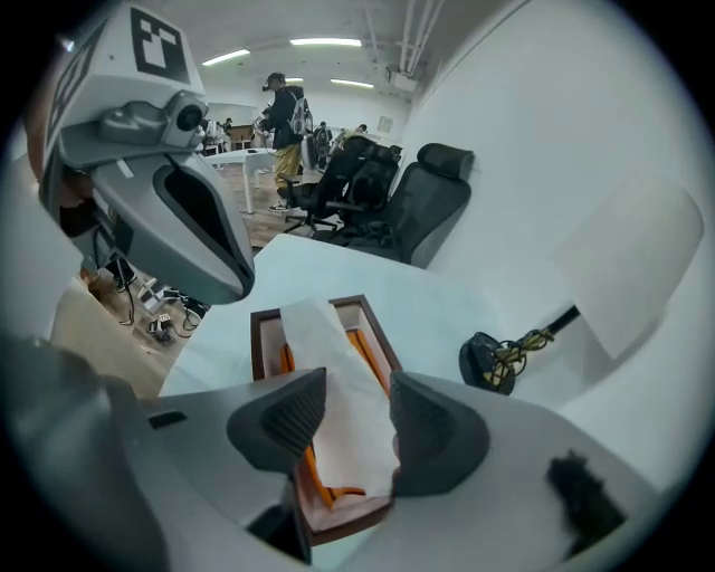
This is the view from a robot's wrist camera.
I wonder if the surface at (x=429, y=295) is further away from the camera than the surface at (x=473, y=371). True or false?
True
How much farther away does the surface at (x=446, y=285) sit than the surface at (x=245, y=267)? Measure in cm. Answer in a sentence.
The surface at (x=446, y=285) sits 33.2 cm further back.
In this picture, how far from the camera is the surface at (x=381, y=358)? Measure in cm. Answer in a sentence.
The surface at (x=381, y=358) sits about 15.4 cm away.
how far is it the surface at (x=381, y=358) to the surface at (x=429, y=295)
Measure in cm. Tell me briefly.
roughly 26.3 cm
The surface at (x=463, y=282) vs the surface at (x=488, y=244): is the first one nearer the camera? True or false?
False
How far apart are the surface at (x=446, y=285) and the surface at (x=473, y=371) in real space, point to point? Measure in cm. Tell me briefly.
approx 23.7 cm
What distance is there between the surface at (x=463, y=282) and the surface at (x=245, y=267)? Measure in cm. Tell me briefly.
About 64.3 cm apart.
